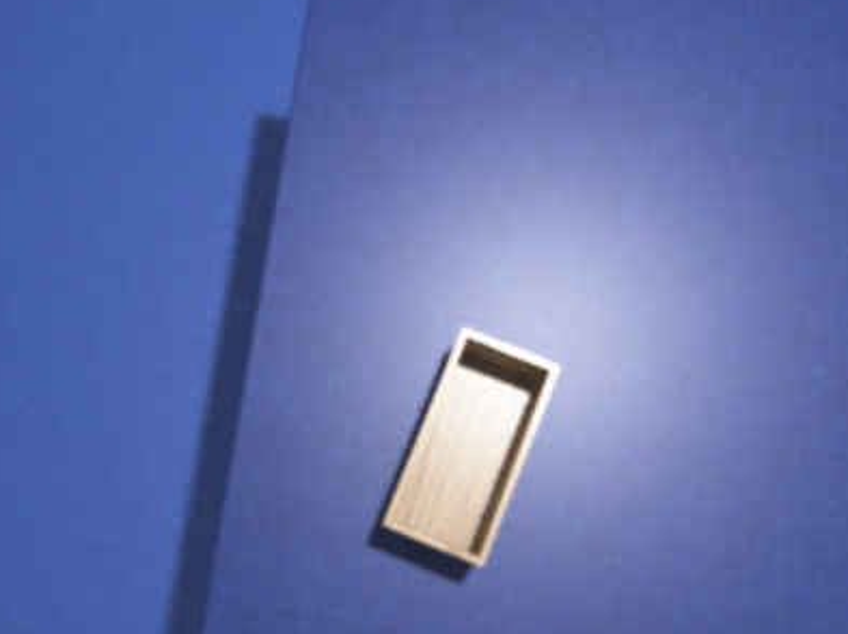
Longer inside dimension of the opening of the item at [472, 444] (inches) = 5.6
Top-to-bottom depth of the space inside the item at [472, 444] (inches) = 2.3
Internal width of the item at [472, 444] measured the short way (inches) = 2.6
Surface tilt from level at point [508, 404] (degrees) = 0
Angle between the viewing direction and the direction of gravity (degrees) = 11
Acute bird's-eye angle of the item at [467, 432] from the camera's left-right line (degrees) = 68
